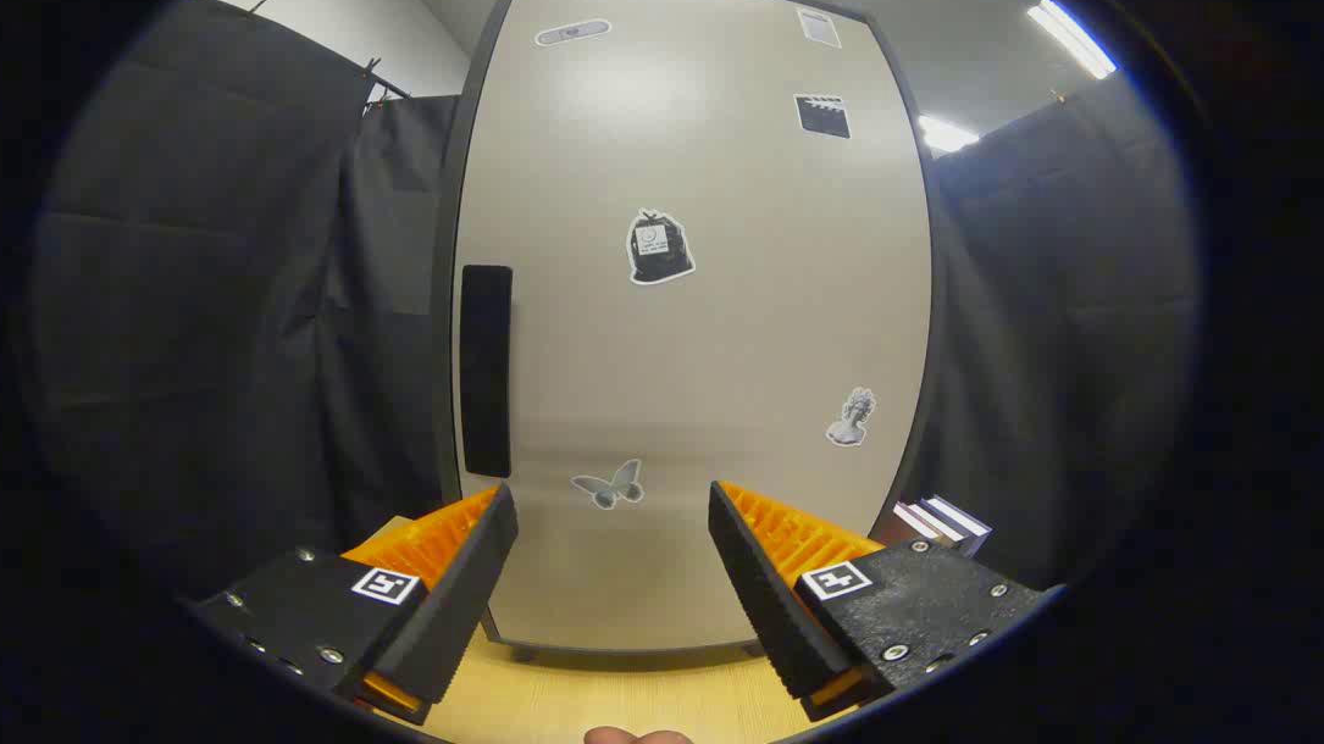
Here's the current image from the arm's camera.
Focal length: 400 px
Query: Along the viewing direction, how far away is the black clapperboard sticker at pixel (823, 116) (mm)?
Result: 236 mm
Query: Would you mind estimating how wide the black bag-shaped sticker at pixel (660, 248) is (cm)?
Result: 3.8 cm
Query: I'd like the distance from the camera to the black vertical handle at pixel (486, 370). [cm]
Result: 22.6 cm
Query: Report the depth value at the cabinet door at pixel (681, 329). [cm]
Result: 24.9 cm
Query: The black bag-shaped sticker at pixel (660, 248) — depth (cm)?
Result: 24.6 cm
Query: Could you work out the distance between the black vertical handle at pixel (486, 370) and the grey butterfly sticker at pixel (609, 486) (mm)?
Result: 127 mm
